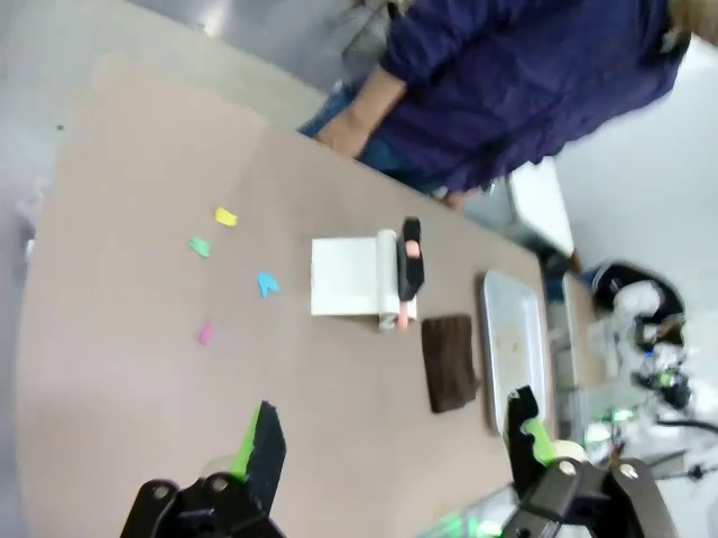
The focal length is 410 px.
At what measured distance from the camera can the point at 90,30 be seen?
1093 millimetres

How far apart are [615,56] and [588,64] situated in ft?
0.18

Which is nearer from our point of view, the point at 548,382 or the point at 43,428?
the point at 43,428

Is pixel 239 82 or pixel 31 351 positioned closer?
pixel 31 351

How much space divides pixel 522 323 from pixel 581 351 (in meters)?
1.31

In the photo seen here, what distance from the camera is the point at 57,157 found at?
0.32m

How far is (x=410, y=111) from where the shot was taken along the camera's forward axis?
71.1 centimetres

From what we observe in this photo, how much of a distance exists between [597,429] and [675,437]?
442mm

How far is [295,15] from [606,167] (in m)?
2.63

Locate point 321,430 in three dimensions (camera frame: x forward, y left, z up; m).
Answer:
(0.478, 0.047, -0.193)

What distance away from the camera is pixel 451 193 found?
896 millimetres

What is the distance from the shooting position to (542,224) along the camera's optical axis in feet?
4.40

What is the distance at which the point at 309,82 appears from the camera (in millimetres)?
1923

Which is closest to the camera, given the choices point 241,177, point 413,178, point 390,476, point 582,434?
point 241,177

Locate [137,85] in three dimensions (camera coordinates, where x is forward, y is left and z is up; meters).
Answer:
(0.394, 0.261, 0.224)

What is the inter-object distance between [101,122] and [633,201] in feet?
13.08

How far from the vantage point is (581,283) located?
2.31 metres

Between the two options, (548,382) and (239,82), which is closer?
(548,382)

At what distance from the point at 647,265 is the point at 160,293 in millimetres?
3942

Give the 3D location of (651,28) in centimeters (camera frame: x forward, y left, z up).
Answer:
(45.3, -48.1, 40.7)

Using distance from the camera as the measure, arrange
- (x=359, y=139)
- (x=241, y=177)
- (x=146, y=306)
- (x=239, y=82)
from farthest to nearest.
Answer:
1. (x=239, y=82)
2. (x=359, y=139)
3. (x=241, y=177)
4. (x=146, y=306)

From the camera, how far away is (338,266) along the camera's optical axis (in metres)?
0.52

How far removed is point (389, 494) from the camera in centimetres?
53.2
